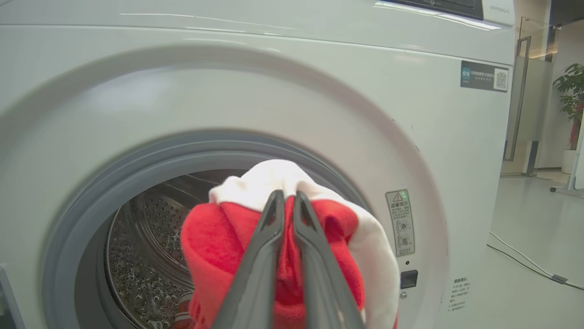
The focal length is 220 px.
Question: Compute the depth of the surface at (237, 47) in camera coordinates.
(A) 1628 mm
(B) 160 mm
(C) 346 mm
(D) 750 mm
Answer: B

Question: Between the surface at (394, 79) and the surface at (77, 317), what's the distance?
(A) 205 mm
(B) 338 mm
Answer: B

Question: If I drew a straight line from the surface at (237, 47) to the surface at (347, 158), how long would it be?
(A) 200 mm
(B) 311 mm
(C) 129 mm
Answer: C

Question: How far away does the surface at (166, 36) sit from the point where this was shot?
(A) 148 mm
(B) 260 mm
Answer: A

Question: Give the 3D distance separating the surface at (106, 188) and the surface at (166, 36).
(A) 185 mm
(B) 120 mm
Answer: B

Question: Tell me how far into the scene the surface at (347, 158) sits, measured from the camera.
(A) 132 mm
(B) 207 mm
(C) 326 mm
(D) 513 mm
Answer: B

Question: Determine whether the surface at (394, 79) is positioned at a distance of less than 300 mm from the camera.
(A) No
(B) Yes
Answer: B

